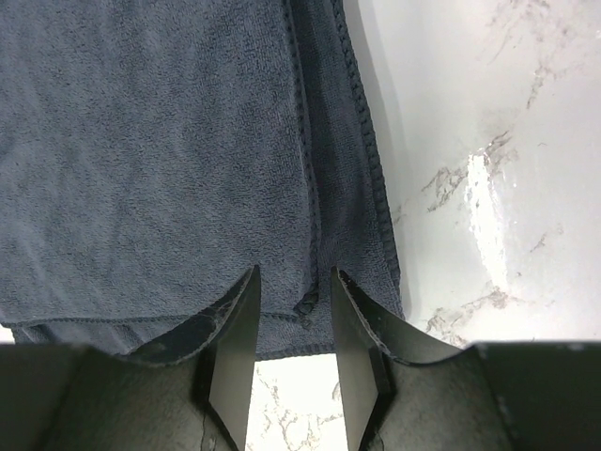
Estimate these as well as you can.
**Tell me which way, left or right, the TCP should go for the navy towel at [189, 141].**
Left

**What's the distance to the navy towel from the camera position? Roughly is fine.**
Approximately 18 cm

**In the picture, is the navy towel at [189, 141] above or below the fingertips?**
Above

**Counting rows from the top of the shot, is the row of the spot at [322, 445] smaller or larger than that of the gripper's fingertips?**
Larger

